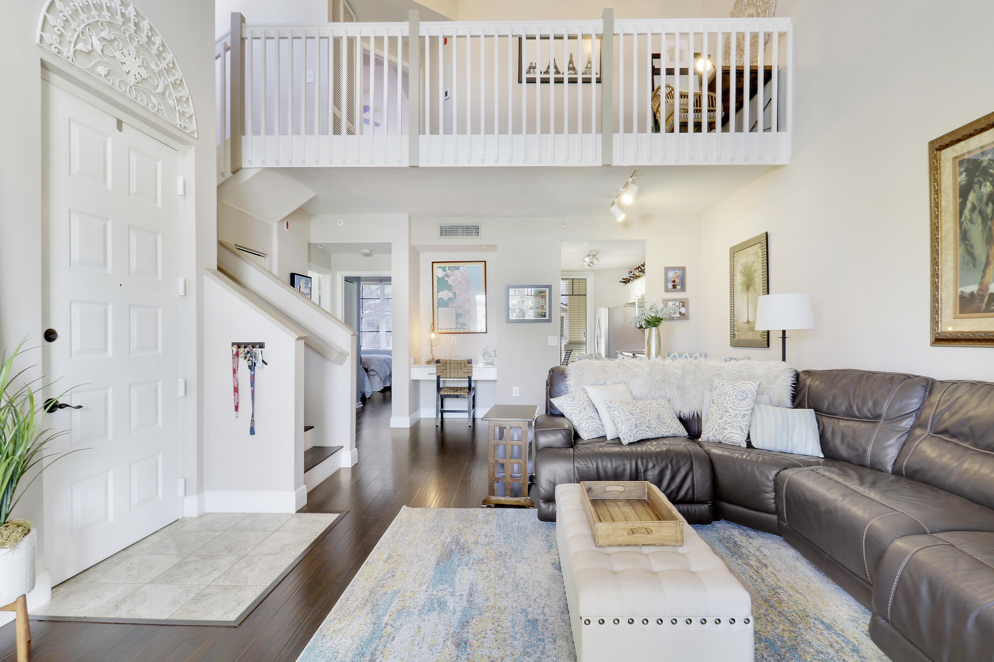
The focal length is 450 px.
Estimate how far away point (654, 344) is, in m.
3.949
